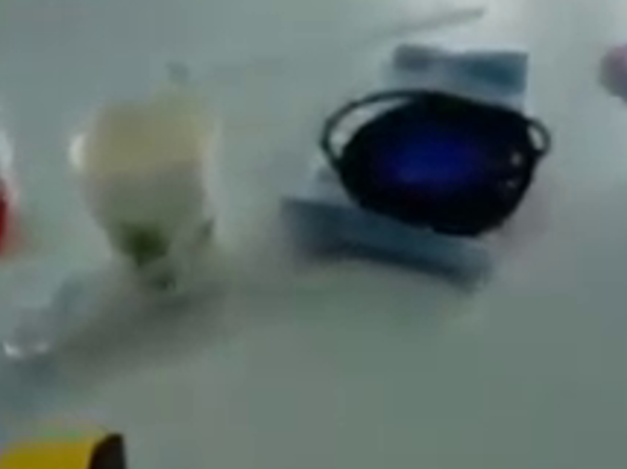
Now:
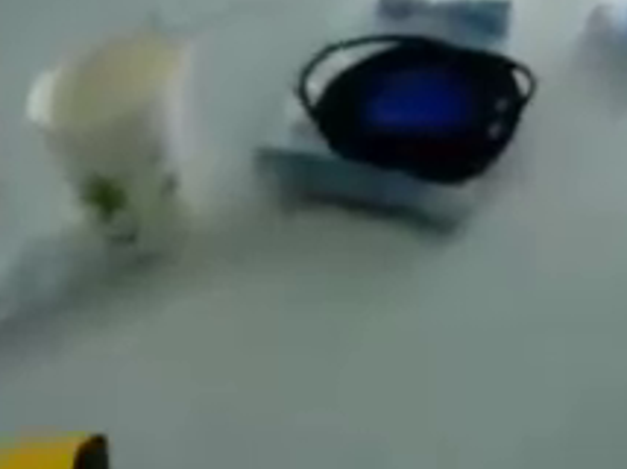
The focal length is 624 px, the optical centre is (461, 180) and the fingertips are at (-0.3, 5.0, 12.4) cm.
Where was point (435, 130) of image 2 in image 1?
[453, 185]
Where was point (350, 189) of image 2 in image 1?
[373, 239]
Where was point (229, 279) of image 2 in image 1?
[259, 323]
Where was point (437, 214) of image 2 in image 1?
[457, 264]
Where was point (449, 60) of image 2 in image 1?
[467, 115]
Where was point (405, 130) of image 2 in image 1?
[425, 185]
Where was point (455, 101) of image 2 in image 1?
[473, 156]
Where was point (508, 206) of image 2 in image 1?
[525, 256]
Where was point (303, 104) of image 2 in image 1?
[327, 155]
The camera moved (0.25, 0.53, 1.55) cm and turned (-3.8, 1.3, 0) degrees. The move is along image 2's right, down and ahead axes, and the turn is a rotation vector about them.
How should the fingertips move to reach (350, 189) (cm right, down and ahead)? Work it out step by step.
Match in image 1: (373, 239)
Lens distortion: small
Corrected for the turn = (373, 239) rotated by (3.8, -1.3, 0) degrees = (359, 198)
Parallax in x = 359 - 350 = 9 px, too small to triangulate
Estimated depth ≈ 28.0 cm
Right of the camera = (x - centre x) * depth / focal length = (350 - 461) * 28.0 / 624 = -5.0 cm
Down from the camera = (y - centre y) * depth / focal length = (189 - 180) * 28.0 / 624 = 0.4 cm
Offset = (right, down, depth) - fingertips = (-5.0, 0.4, 28.0) - (-0.3, 5.0, 12.4) = (-4.7, -4.6, 15.6) cm
If I closed now, would that point be between the fingertips? no
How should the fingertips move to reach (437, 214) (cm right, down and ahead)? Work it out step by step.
Match in image 1: (457, 264)
Lens distortion: small
Corrected for the turn = (457, 264) rotated by (3.8, -1.3, 0) degrees = (443, 222)
Parallax in y = 222 - 214 = 8 px, too small to triangulate
Estimated depth ≈ 28.1 cm
Right of the camera = (x - centre x) * depth / focal length = (437 - 461) * 28.1 / 624 = -1.1 cm
Down from the camera = (y - centre y) * depth / focal length = (214 - 180) * 28.1 / 624 = 1.5 cm
Offset = (right, down, depth) - fingertips = (-1.1, 1.5, 28.1) - (-0.3, 5.0, 12.4) = (-0.8, -3.5, 15.7) cm
If I closed now, would that point be between the fingertips? no
